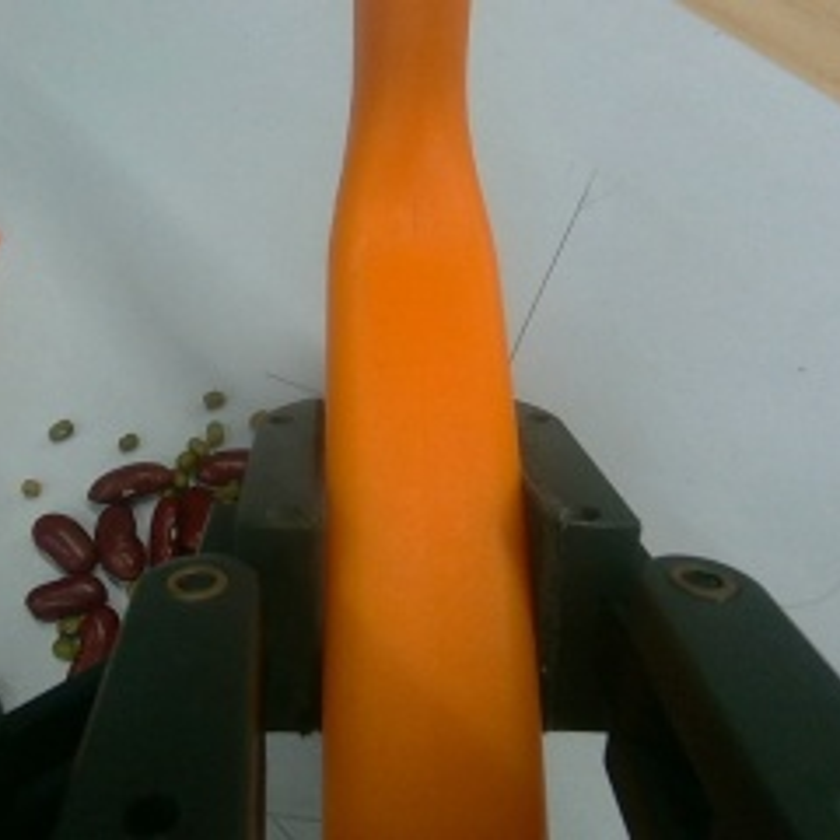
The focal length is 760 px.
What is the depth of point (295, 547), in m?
0.077
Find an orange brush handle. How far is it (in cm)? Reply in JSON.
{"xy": [432, 726], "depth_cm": 7.3}
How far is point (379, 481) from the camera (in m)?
0.087
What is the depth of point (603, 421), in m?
0.182
